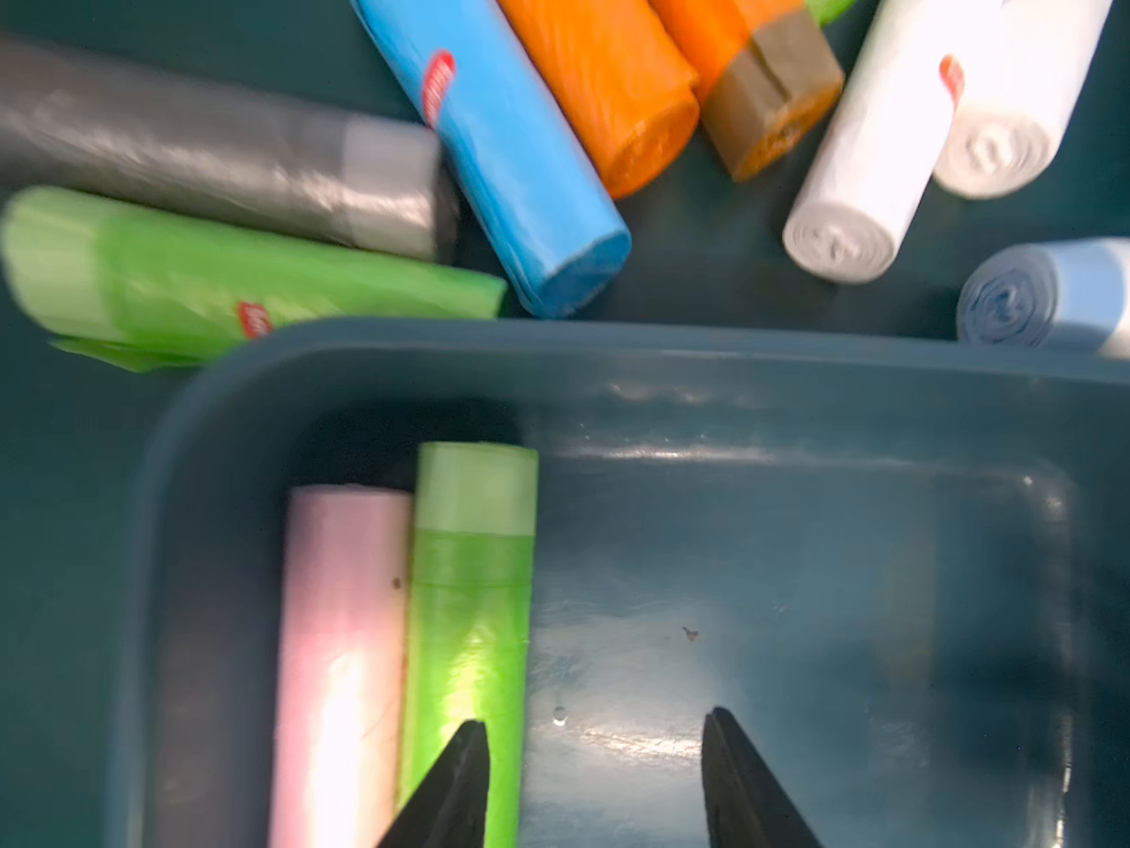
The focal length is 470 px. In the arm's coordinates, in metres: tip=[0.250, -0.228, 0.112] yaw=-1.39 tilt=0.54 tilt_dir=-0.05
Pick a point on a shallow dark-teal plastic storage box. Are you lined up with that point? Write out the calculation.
Shallow dark-teal plastic storage box: pixel (798, 589)
Where the gripper would land: (556, 602)
Offset right in the picture ≈ 0.102 m
Offset up in the picture ≈ 0.001 m
Picture right, in the arm's axes = (cos(yaw), sin(yaw)) = (cos(-1.39), sin(-1.39)) = (0.180, -0.984)
Picture up, in the arm's axes = (-sin(yaw), cos(yaw)) = (0.984, 0.180)
Move = offset right · picture right + offset up · picture up = 0.102 · (0.180, -0.984) + 0.001 · (0.984, 0.180) = (0.019, -0.100) m
New position = tip + move = (0.250, -0.228) + (0.019, -0.100) = (0.269, -0.328) m
Distance to move = √(0.019² + (-0.100)²) = 0.102 m
Lined up (within 0.02 m)? 0.102 ≥ 0.02, so no
